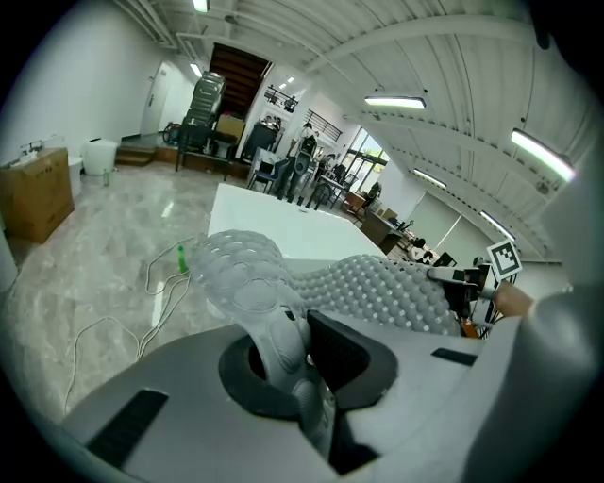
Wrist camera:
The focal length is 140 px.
**Question:** How far away from the viewer does the point at x=324, y=204 sit? A rough figure will do. Reply in plain English.
**Answer:** Around 431 centimetres.

**Question:** How far away from the viewer does the point at x=242, y=148 sit? A rough figure will do. Reply in plain English.
**Answer:** Around 271 centimetres.

**Question:** How far away from the viewer does the point at x=328, y=330 sit? A rough figure will do. Reply in plain English.
**Answer:** Around 8 centimetres.

**Question:** How far away from the viewer does the point at x=245, y=175 sit? A rough figure will do. Reply in plain English.
**Answer:** Around 295 centimetres.

**Question:** How far away from the viewer does the point at x=369, y=127 sit? A rough figure will do. Reply in plain English.
**Answer:** Around 320 centimetres.

**Question:** How far away from the viewer does the point at x=271, y=127 sit? A rough figure will do. Reply in plain English.
**Answer:** Around 273 centimetres.

**Question:** I'd like the distance from the camera to the point at x=221, y=143. A rough figure will do. Reply in plain English.
**Answer:** Maybe 234 centimetres.

